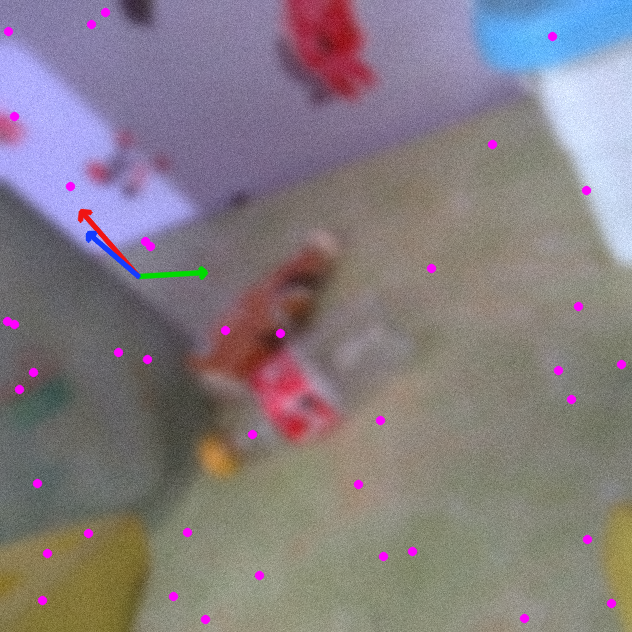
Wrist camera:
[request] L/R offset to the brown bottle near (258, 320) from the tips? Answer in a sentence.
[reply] The arm's lateral step to align the jaws with the brown bottle near (258, 320) is 8.1 cm left.
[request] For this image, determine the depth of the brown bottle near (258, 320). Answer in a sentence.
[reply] The brown bottle near (258, 320) appears at a camera distance of 40.1 cm.
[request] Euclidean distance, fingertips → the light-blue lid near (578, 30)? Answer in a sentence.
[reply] The light-blue lid near (578, 30) sits 18.1 cm from the gripper's fingertips.
